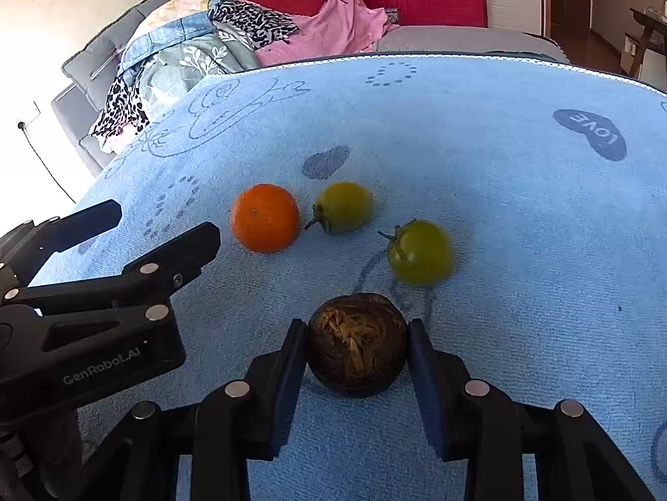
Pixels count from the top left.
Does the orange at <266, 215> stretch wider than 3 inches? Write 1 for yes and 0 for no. 0
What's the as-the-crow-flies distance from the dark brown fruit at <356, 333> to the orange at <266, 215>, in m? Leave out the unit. 0.089
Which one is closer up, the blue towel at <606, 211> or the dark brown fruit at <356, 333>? dark brown fruit
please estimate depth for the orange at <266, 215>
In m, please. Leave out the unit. 0.167
